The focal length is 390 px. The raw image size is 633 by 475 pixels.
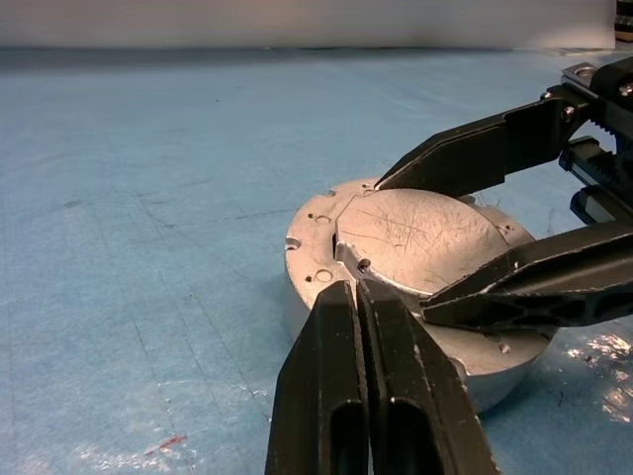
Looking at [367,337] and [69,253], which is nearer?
[367,337]

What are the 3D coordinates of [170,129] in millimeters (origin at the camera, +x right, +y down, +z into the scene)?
(-112, -86, 298)

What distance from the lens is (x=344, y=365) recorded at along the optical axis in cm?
6.7

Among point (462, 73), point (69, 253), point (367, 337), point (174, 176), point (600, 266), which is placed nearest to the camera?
point (367, 337)

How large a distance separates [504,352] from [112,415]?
119mm

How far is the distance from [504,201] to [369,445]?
8.79 inches

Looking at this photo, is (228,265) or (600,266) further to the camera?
(228,265)

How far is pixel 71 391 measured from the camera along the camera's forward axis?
0.409ft

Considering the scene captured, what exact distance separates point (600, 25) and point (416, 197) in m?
0.903

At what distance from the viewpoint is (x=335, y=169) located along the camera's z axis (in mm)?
269

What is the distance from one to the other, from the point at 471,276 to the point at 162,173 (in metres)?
0.201

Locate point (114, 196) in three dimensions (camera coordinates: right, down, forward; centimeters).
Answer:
(-11.4, -2.5, 21.7)

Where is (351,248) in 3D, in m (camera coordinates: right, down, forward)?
(0.011, 0.002, 0.120)

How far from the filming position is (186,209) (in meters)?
0.215

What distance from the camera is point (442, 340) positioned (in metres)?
0.108

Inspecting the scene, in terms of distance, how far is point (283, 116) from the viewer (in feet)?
1.119

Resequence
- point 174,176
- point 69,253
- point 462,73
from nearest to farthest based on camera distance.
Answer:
point 69,253 → point 174,176 → point 462,73

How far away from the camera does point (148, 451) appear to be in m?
0.112

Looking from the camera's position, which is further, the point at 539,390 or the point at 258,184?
the point at 258,184

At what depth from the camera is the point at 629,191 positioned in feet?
0.417

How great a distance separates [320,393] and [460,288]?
2.42 inches

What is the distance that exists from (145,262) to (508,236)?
0.152 m

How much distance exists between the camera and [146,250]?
18.4 cm
